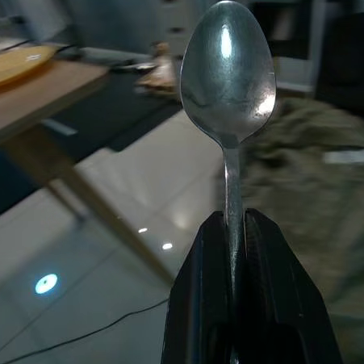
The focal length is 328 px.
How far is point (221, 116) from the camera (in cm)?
13.2
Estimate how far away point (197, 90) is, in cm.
13.6
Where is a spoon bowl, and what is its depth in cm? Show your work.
Pixel: (228, 69)
Edges: (180, 74), (275, 74)
Span in the image = 275 - 180 = 95 px
Real span ≈ 4.0 cm
Distance from the camera = focal length * real span / span in the image = 328 * 4.0 / 95 = 13.8 cm
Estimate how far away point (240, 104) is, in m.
0.130
